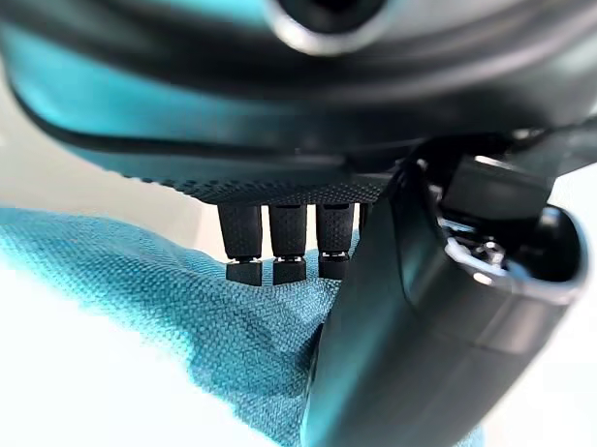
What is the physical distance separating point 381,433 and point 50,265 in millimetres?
119

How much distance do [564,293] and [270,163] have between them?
59mm

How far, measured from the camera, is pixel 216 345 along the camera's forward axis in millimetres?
101

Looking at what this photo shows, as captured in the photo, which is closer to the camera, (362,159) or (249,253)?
(362,159)

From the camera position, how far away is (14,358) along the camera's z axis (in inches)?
3.97

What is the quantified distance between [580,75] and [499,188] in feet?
0.068

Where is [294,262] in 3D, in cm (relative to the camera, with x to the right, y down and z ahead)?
(-0.2, 1.8, 13.6)

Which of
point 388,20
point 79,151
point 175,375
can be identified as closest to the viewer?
point 388,20

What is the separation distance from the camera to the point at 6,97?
24.5cm

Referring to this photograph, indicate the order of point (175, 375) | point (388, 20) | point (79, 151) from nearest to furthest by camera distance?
point (388, 20) → point (79, 151) → point (175, 375)

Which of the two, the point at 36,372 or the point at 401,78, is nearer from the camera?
the point at 401,78

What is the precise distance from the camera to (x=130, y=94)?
5.2 cm

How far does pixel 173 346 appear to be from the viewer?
0.335 feet

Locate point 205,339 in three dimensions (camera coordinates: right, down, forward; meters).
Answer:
(-0.032, 0.040, 0.101)

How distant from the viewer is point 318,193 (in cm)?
8.8

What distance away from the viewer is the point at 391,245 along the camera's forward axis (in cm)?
5.9

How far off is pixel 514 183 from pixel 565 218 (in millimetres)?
12

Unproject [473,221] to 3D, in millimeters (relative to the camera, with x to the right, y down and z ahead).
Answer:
(36, 0, 59)

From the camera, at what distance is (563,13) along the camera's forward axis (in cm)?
3.7

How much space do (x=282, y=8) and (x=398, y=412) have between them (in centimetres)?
8.1

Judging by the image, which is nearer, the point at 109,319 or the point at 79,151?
the point at 79,151

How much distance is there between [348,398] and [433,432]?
0.068ft

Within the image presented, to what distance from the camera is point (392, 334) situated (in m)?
0.059
